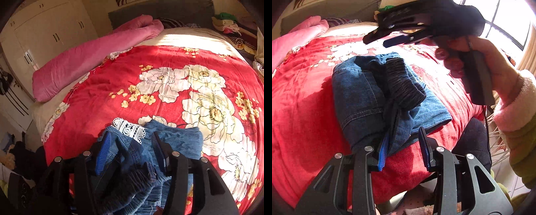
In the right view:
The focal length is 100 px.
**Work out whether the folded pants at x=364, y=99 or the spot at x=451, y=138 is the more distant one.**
The spot at x=451, y=138

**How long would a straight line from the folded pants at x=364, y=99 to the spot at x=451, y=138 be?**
18.6cm

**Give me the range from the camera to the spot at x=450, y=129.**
19.7cm

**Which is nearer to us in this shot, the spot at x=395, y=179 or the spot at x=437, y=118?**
The spot at x=395, y=179

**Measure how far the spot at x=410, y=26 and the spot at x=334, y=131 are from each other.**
17.7cm

